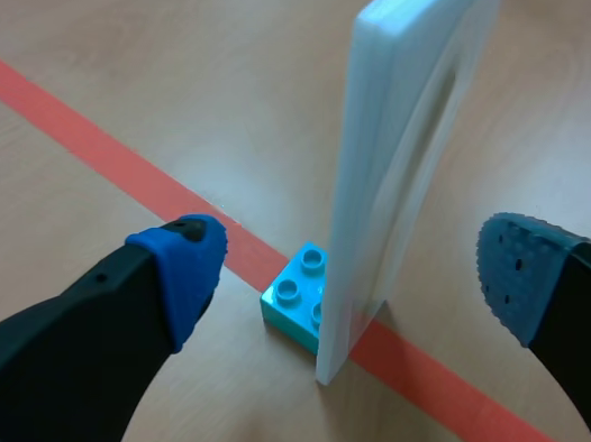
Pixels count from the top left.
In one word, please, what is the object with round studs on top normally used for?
Building
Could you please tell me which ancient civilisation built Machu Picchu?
The Inca
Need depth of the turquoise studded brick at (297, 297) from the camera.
16.2 centimeters
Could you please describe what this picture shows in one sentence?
A gripper with blue-tipped black fingers is open around an upright white panel and a turquoise studded brick, on a wood-look surface with a red stripe.
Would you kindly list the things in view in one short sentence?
There are two gripper fingers, a turquoise toy brick, a white panel and a red stripe on a wood-look surface.
